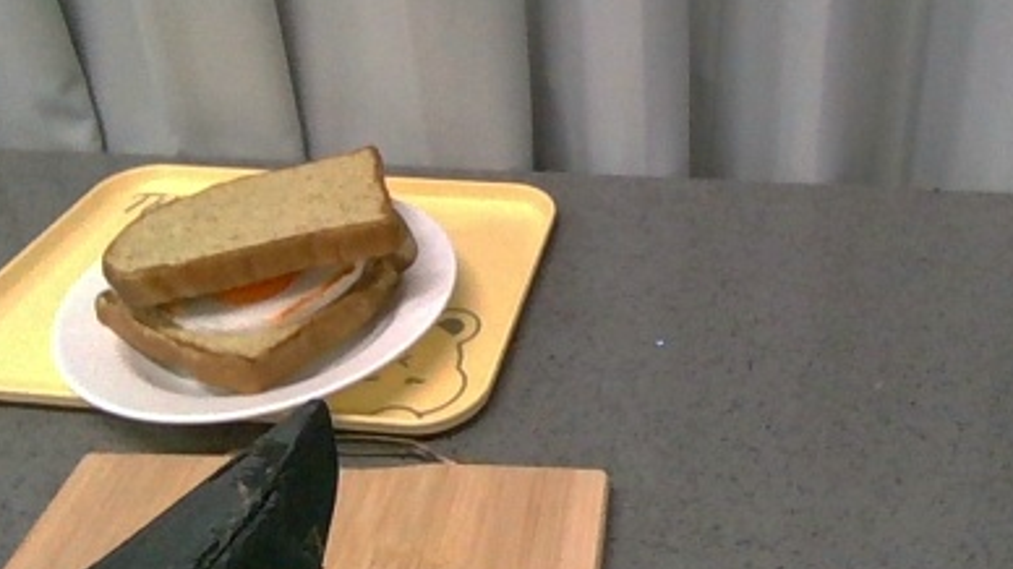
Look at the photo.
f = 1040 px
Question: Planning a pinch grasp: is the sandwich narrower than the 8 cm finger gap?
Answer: No

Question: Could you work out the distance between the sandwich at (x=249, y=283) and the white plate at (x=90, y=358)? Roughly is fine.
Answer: 9 cm

